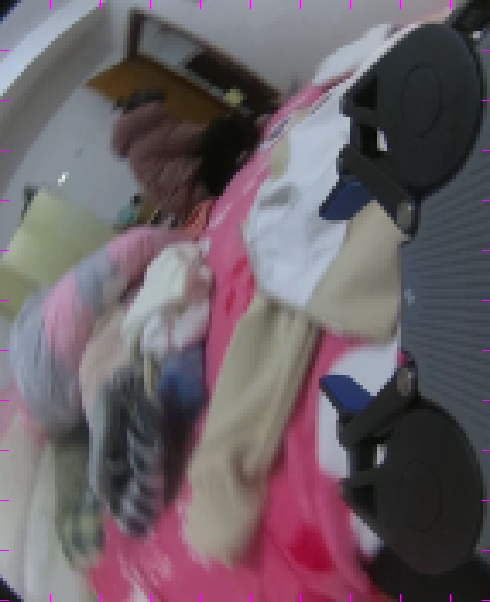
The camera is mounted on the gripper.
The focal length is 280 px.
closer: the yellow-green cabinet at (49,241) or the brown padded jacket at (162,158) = The brown padded jacket
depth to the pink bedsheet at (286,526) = 0.173 m
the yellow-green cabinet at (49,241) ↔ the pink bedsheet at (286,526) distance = 2.784 m
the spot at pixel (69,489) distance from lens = 0.544 m
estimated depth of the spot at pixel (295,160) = 0.508 m
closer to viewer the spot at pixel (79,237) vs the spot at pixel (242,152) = The spot at pixel (242,152)
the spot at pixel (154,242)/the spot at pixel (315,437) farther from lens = The spot at pixel (154,242)
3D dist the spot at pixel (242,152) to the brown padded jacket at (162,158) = 0.330 m
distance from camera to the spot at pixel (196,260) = 0.678 m
